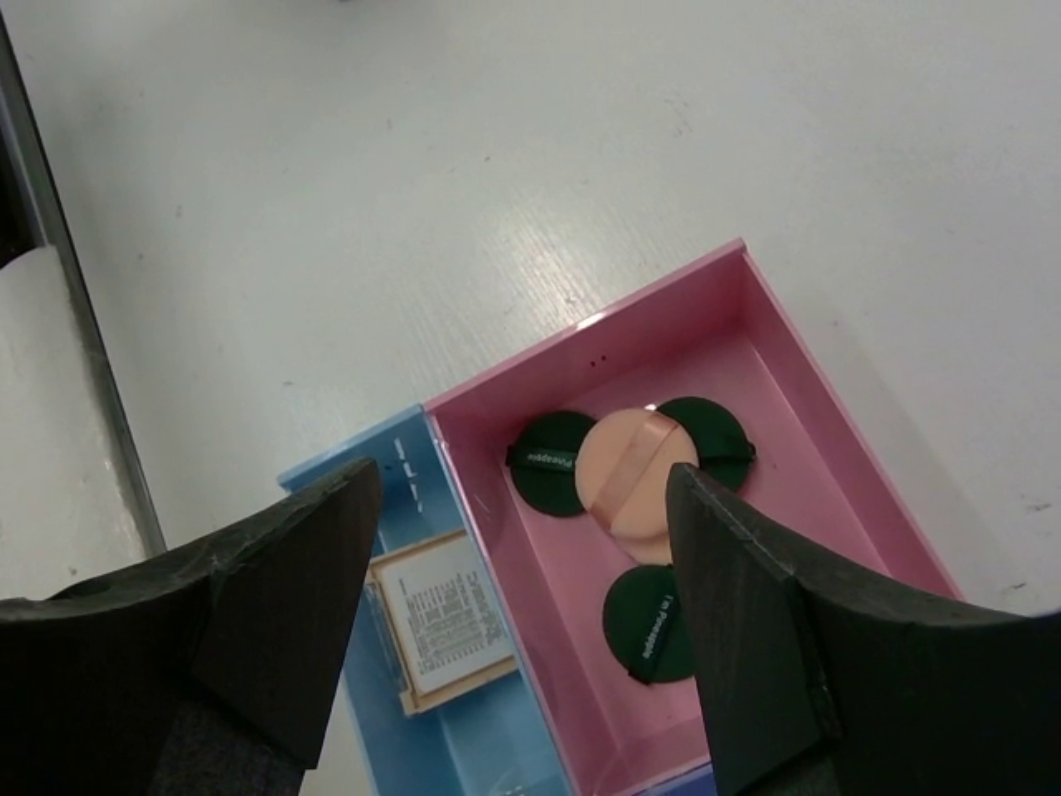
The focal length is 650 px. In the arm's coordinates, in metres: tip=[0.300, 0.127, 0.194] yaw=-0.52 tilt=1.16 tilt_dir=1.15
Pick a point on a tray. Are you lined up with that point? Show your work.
Tray: pixel (780, 314)
Going straight down, the gripper lands at: (607, 527)
Offset right in the image ≈ 0.075 m
Offset up in the image ≈ 0.076 m
Image right, in the arm's axes = (cos(yaw), sin(yaw)) = (cos(-0.52), sin(-0.52)) = (0.868, -0.497)
Image up, in the arm's axes = (-sin(yaw), cos(yaw)) = (0.497, 0.868)
Move = offset right × image right + offset up × image up = 0.075 × (0.868, -0.497) + 0.076 × (0.497, 0.868) = (0.103, 0.029) m
New position = tip + move = (0.300, 0.127) + (0.103, 0.029) = (0.403, 0.156) m
Distance to move = √(0.103² + 0.029²) = 0.107 m
Lined up (within 0.02 m)? 0.107 ≥ 0.02, so no
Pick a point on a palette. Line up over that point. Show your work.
Palette: pixel (438, 617)
Going straight down, the gripper lands at: (607, 527)
Offset right in the image ≈ -0.077 m
Offset up in the image ≈ -0.040 m
Image right, in the arm's axes = (cos(yaw), sin(yaw)) = (cos(-0.52), sin(-0.52)) = (0.868, -0.497)
Image up, in the arm's axes = (-sin(yaw), cos(yaw)) = (0.497, 0.868)
Move = offset right × image right + offset up × image up = -0.077 × (0.868, -0.497) + (-0.040) × (0.497, 0.868) = (-0.087, 0.004) m
New position = tip + move = (0.300, 0.127) + (-0.087, 0.004) = (0.213, 0.131) m
Distance to move = √((-0.087)² + 0.004²) = 0.087 m
Lined up already (within 0.02 m)? 0.087 ≥ 0.02, so no
